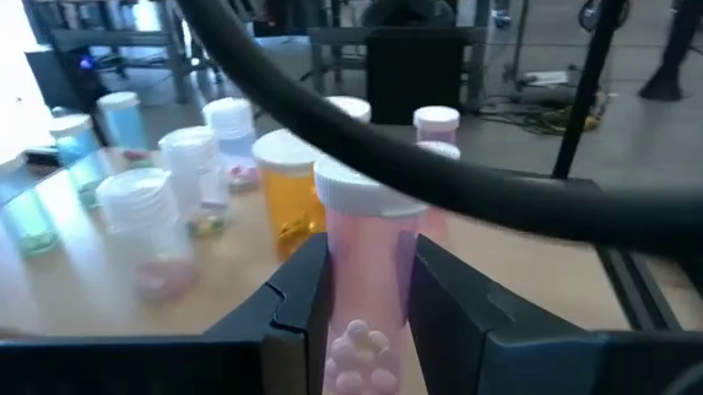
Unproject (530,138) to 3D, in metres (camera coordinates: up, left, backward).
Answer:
(0.349, -1.047, -2.355)

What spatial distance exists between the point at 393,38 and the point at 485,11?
81.4 centimetres

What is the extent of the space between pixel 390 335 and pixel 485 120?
2691 mm

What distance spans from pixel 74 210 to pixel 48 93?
357.5cm

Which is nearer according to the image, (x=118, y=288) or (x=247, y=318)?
(x=247, y=318)

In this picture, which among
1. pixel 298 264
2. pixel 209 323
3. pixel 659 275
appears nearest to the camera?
pixel 298 264

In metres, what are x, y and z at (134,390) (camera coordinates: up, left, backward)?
(-0.017, 0.019, -0.035)

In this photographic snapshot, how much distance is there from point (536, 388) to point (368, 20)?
8.956 ft

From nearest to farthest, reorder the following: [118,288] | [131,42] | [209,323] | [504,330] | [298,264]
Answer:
[504,330]
[298,264]
[209,323]
[118,288]
[131,42]

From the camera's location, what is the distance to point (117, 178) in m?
0.19

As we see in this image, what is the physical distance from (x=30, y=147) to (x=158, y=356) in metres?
0.56

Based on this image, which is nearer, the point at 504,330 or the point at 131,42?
the point at 504,330

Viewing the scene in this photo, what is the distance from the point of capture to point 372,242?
0.09 meters

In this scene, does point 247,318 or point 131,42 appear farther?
point 131,42

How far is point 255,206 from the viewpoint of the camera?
0.28m

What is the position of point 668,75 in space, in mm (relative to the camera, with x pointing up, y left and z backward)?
(845, -2187, -2782)

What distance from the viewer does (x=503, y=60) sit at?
324.5 cm

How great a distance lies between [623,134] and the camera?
2.42m

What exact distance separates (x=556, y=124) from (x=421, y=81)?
875 millimetres

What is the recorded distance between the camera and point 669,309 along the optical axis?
0.22m

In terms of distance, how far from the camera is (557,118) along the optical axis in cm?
253.5

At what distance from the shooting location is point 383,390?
100 mm

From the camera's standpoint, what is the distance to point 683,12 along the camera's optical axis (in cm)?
262.9
